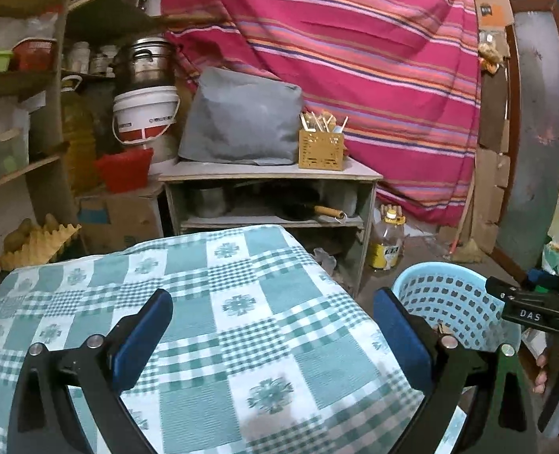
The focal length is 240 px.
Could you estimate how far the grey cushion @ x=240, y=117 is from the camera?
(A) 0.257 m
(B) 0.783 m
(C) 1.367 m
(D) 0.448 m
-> (B)
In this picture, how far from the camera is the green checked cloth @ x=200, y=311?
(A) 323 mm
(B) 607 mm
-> (A)
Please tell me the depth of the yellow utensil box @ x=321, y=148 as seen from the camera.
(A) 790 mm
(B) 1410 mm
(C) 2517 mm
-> (A)
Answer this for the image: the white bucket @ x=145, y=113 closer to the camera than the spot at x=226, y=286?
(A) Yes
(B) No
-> (B)
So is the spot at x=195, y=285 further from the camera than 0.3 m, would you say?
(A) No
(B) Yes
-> (B)
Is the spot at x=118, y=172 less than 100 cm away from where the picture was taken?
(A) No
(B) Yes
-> (B)
